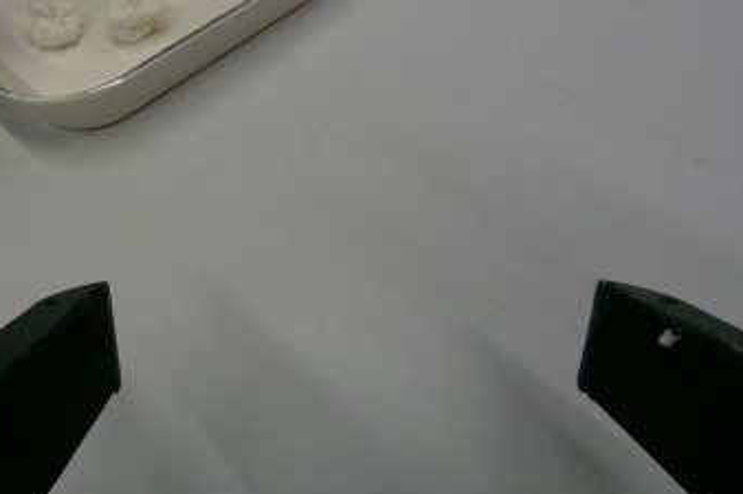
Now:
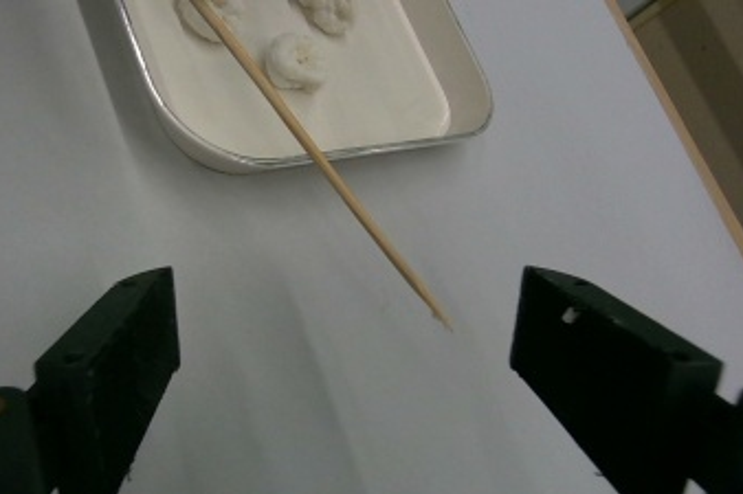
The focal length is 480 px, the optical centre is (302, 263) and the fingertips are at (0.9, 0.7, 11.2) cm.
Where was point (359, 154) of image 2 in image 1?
[217, 23]
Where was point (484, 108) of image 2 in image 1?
out of view
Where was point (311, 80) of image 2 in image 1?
[148, 14]
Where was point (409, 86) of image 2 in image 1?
out of view
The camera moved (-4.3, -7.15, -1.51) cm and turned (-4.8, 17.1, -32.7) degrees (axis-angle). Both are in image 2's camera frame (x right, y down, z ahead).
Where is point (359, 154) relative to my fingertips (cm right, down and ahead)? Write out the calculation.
In image 1: (217, 23)
Lens distortion: small
Without the rotation = (217, 23) rotated by (4.8, -17.1, 32.7) degrees = (236, -94)
Shift in y = -94 − 154 = -248 px
Pixels from centre = -94 − 263 = -357 px
Depth = (focal length × move down − pixels from centre × move ahead) ÷ shift = (480 × (-7.15) − (-357) × (-1.51)) ÷ (-248) = (-3432 − 539.07) ÷ (-248) = -3971.07 ÷ (-248) = 16.0 cm
Right of the camera = (x − centre x) × depth ÷ focal length = (359 − 302) × 16.0 ÷ 480 = 1.9 cm
Down from the camera = (y − centre y) × depth ÷ focal length = (154 − 263) × 16.0 ÷ 480 = -3.6 cm
From the fingertips = (right, down, depth) − fingertips = (1.9, -3.6, 16.0) − (0.9, 0.7, 11.2) = (1.0, -4.3, 4.8) cm
Between the fingers? no
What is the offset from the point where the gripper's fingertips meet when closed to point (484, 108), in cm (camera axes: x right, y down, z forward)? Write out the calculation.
In image 1: out of view, so can't triangulate
Estimated depth ≈ 20.2 cm
Right of the camera = (x − centre x) × depth ÷ focal length = (484 − 302) × 20.2 ÷ 480 = 7.7 cm
Down from the camera = (y − centre y) × depth ÷ focal length = (108 − 263) × 20.2 ÷ 480 = -6.5 cm
From the fingertips = (right, down, depth) − fingertips = (7.7, -6.5, 20.2) − (0.9, 0.7, 11.2) = (6.8, -7.2, 9.0) cm
Between the fingers? no
